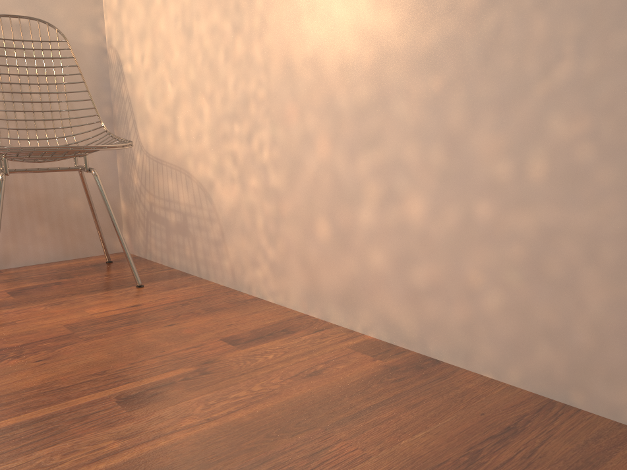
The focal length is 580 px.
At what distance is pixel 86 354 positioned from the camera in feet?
4.38

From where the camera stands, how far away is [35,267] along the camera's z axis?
2.21 m

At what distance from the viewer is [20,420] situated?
102 cm

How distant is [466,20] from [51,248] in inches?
71.6

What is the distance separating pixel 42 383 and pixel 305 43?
1.01 metres

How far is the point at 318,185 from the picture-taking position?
1531mm

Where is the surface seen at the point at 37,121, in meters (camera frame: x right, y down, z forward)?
(-1.04, -0.43, 2.22)

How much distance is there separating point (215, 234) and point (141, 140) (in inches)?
22.8

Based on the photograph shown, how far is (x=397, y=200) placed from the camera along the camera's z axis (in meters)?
1.34

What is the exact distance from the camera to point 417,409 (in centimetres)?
106

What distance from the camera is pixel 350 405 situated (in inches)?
42.4

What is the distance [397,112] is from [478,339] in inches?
20.5

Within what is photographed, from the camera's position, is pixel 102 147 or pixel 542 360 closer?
pixel 542 360

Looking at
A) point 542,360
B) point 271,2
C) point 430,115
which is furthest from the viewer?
point 271,2

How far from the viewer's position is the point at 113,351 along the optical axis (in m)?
1.35

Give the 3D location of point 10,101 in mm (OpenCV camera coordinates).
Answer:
(-1054, -461, 2051)

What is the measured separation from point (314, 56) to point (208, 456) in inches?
39.4

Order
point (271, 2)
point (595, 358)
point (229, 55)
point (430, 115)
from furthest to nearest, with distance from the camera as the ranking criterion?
point (229, 55) → point (271, 2) → point (430, 115) → point (595, 358)

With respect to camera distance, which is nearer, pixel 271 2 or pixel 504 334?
pixel 504 334

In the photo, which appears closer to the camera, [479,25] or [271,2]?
[479,25]

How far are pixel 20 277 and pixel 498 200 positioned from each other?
67.0 inches

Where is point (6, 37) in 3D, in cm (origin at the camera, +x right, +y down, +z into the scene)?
(-110, -70, 213)

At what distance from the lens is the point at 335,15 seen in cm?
142
